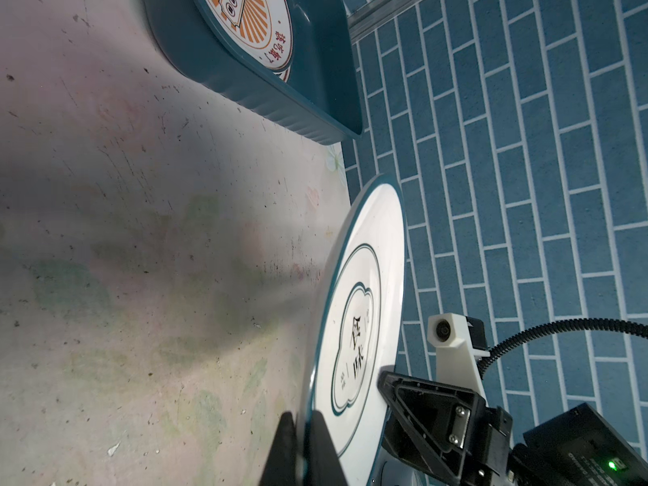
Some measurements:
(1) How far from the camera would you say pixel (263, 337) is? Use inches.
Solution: Around 11.3 inches.
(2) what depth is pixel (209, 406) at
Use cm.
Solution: Around 21.7 centimetres.
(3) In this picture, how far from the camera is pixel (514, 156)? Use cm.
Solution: Around 51.6 centimetres.
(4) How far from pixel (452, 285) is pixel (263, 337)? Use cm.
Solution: Around 42.2 centimetres.
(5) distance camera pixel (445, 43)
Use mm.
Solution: Around 564 millimetres.
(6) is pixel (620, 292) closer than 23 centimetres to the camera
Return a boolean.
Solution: False
